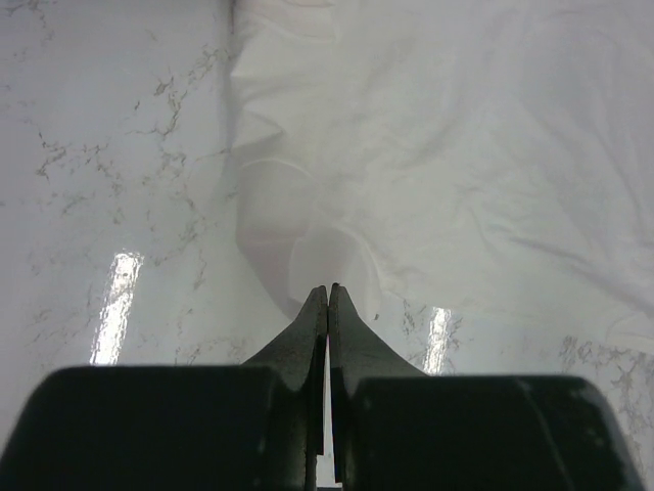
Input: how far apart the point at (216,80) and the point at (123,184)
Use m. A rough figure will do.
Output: ~0.11 meters.
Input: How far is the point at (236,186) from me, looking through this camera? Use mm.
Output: ~306 millimeters.
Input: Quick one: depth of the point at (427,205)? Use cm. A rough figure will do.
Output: ~36 centimeters.
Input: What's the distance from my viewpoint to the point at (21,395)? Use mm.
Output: ~252 millimeters.
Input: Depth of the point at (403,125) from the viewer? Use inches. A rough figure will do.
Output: ~14 inches.
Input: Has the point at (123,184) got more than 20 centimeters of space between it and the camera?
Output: Yep.
